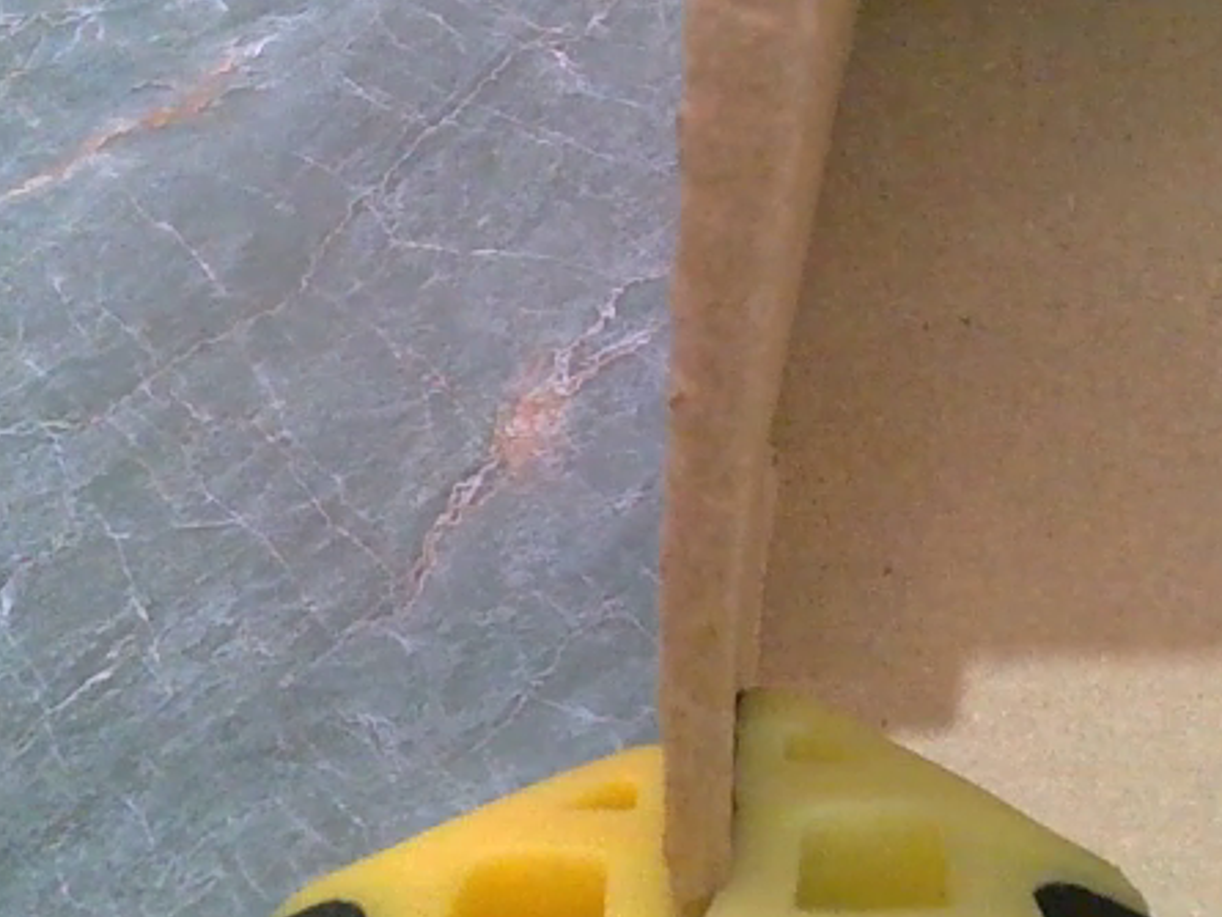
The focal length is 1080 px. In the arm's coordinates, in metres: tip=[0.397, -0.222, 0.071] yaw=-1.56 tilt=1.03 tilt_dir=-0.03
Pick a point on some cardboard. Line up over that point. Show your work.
Cardboard: at (1138, 344)
Going straight down, the gripper lands at: (678, 867)
Offset right in the picture ≈ 0.064 m
Offset up in the picture ≈ 0.064 m
Picture right, in the arm's axes = (cos(yaw), sin(yaw)) = (cos(-1.56), sin(-1.56)) = (0.011, -1.000)
Picture up, in the arm's axes = (-sin(yaw), cos(yaw)) = (1.000, 0.011)
Move = offset right × picture right + offset up × picture up = 0.064 × (0.011, -1.000) + 0.064 × (1.000, 0.011) = (0.065, -0.063) m
New position = tip + move = (0.397, -0.222) + (0.065, -0.063) = (0.462, -0.285) m
Distance to move = √(0.065² + (-0.063)²) = 0.091 m
Lined up to begin with (within 0.02 m)? 0.091 ≥ 0.02, so no
